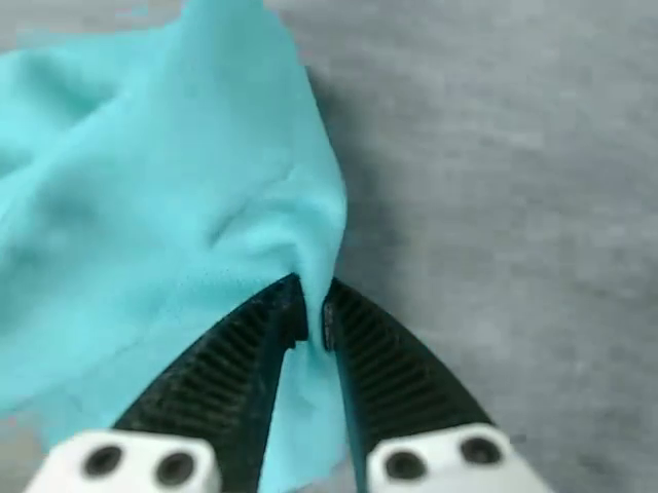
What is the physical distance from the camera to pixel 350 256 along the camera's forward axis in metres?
0.145

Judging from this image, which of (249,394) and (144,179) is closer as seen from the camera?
(249,394)

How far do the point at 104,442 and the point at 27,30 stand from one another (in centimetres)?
13.0

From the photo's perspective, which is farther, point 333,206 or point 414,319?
point 414,319

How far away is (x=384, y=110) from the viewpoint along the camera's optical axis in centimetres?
13.5

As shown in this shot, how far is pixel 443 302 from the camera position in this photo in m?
0.145

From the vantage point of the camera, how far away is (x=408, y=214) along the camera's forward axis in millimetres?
141

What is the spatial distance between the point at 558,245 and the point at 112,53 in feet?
0.443

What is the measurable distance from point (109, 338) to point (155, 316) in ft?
0.057

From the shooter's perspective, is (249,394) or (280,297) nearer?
(249,394)

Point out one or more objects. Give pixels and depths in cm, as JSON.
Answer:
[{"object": "teal shirt", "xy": [155, 236], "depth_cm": 13.7}]

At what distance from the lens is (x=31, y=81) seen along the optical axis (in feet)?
0.407

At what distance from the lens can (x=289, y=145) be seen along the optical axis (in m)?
0.127

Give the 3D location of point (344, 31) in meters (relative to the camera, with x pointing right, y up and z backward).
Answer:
(0.006, 0.059, -0.133)

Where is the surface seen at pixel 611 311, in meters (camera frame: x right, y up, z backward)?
(0.086, -0.022, -0.140)

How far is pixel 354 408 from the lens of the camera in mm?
89

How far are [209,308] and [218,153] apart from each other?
0.154ft

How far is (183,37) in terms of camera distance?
0.118m
